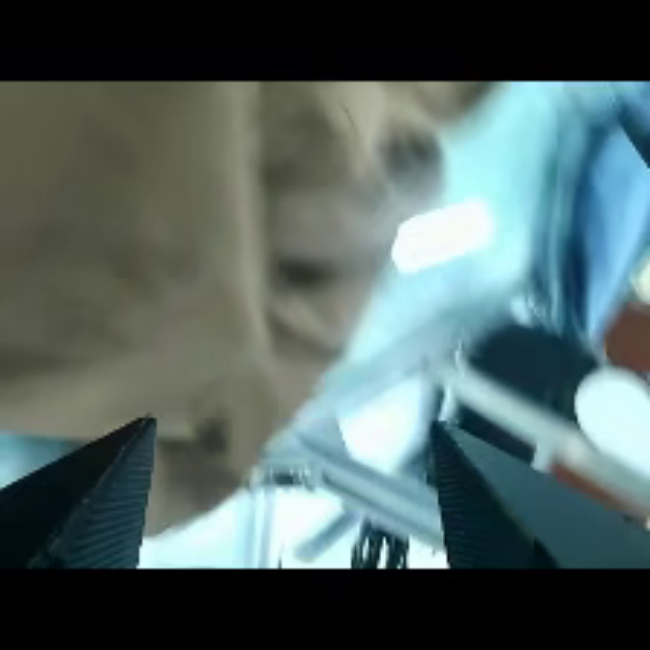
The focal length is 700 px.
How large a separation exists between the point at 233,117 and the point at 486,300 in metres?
0.362

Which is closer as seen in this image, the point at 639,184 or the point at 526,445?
the point at 526,445

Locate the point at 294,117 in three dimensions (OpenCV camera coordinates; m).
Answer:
(-0.004, -0.100, 0.318)

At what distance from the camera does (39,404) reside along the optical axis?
0.253 m

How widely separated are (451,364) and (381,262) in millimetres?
155

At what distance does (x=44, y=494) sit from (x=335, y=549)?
442mm

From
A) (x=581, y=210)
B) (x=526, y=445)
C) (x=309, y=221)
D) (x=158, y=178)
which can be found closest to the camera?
(x=158, y=178)

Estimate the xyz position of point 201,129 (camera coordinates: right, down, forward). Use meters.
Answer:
(-0.040, -0.081, 0.274)

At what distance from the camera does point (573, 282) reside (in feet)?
2.346

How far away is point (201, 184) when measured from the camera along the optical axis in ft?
0.928

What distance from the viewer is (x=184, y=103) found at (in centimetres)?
26.3

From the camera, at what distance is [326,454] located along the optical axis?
0.438m

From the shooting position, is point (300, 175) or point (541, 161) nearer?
point (300, 175)

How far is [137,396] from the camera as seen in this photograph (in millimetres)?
292

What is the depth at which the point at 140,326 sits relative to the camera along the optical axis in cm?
28.1

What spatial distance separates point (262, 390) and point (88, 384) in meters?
0.116

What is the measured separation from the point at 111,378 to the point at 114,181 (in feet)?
0.257

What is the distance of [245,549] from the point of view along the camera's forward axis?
0.404 metres

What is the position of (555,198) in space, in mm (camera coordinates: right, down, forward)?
(241, -131, 664)

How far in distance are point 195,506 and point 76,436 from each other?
0.098m

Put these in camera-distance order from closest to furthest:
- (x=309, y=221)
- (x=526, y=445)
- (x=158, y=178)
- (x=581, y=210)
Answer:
(x=158, y=178), (x=309, y=221), (x=526, y=445), (x=581, y=210)

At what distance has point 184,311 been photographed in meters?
0.298

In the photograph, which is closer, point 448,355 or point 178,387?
point 178,387
